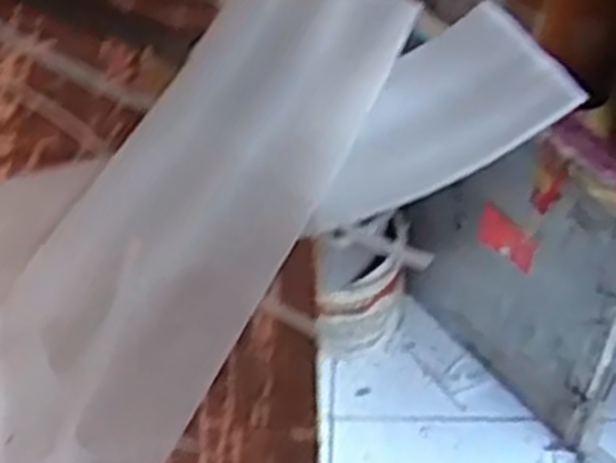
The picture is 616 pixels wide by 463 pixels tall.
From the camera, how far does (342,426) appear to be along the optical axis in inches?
57.50

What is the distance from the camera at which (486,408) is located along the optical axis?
4.764 ft

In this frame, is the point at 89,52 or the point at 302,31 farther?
the point at 89,52

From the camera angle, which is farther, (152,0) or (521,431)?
(521,431)

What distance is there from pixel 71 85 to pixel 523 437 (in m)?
1.008

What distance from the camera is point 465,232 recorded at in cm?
137.0

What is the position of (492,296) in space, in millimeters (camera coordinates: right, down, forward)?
(253, 89, 1402)

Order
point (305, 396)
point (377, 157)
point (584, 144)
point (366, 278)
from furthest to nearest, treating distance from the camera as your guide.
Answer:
point (366, 278)
point (584, 144)
point (377, 157)
point (305, 396)

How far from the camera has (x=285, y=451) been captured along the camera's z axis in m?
0.439

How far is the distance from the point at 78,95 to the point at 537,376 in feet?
3.199

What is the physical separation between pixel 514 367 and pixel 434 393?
0.122 m

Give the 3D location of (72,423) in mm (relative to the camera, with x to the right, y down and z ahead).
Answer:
(-91, 75, 407)

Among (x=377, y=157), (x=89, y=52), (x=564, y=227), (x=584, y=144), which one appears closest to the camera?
(x=377, y=157)

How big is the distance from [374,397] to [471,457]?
16.1cm

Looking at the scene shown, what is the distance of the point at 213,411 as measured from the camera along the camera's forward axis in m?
0.455

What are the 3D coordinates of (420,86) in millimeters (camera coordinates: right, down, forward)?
(63, -81, 573)

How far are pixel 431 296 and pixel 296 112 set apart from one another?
1005 millimetres

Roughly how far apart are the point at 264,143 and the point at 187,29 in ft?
0.421

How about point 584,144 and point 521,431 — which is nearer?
point 584,144

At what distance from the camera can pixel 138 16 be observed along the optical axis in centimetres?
62.4

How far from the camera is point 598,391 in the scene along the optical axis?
128.7 centimetres

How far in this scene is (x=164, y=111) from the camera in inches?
20.32

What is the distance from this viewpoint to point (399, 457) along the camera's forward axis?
142.4 cm
